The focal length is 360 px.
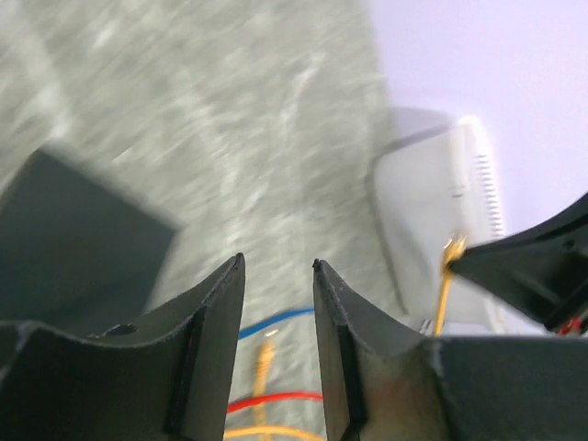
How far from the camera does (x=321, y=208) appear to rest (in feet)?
1.510

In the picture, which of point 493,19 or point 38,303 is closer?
point 38,303

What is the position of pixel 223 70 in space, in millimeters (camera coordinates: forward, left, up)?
(350, 67, 149)

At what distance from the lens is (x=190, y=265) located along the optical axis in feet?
0.956

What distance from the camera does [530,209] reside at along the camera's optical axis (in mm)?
679

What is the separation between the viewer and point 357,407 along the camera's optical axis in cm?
6.2

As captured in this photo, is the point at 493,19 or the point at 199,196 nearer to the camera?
the point at 199,196

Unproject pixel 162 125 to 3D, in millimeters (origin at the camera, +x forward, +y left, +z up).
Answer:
(286, 104, 78)

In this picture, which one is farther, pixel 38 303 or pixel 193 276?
pixel 193 276

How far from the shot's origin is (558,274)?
0.260 m

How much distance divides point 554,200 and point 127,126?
0.720 metres

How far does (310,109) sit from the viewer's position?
1.551 ft

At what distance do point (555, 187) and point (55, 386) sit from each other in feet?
2.609

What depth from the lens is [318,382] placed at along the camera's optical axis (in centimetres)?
40.9

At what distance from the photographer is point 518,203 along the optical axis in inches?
27.10

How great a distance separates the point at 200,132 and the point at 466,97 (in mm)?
571

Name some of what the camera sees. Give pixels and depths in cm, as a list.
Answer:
- switch (64, 243): 19.7 cm
- tub (433, 207): 52.2 cm

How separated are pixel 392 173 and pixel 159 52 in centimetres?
39.1
